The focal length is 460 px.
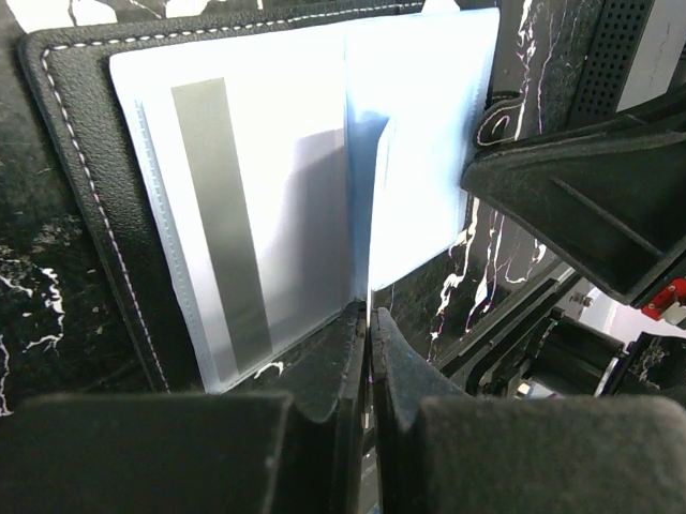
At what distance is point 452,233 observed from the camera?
0.215 meters

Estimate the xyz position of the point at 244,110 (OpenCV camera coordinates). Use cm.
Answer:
(-2.5, -3.7, 12.0)

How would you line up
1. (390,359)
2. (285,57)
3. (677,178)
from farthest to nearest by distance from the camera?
(677,178) > (285,57) > (390,359)

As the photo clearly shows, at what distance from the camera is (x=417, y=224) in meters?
0.190

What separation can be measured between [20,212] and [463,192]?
163 millimetres

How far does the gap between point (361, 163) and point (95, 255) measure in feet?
0.272

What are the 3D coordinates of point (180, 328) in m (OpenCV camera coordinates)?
(-0.046, 0.020, 0.135)

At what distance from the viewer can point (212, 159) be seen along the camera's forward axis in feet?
0.389

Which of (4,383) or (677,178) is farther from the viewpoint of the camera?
(677,178)

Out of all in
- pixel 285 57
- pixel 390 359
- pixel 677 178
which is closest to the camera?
pixel 390 359

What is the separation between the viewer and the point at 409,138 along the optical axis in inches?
6.54

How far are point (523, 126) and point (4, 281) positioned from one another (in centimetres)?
22.4

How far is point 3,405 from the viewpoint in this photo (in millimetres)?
109

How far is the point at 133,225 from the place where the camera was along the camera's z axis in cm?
11.4

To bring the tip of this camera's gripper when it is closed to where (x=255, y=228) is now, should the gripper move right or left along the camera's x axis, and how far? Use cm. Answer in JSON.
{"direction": "left", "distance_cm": 3.3}

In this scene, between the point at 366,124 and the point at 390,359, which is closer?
the point at 390,359

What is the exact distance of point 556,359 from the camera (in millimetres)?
353

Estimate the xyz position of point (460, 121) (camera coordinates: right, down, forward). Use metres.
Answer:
(0.047, -0.054, 0.183)

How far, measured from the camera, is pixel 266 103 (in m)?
0.124

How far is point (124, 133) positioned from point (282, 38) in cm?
4.6

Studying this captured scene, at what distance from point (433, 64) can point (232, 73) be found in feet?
0.257

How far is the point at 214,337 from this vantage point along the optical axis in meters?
0.143

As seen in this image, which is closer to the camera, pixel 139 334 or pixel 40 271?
pixel 40 271

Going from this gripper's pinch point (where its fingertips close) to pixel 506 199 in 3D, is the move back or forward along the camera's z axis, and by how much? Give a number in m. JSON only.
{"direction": "forward", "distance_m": 0.036}

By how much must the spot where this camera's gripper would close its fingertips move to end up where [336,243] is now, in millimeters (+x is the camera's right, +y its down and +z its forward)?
(-10, -24, 15)

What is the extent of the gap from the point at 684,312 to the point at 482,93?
11.2 cm

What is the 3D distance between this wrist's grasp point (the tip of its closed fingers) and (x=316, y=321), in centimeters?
3.2
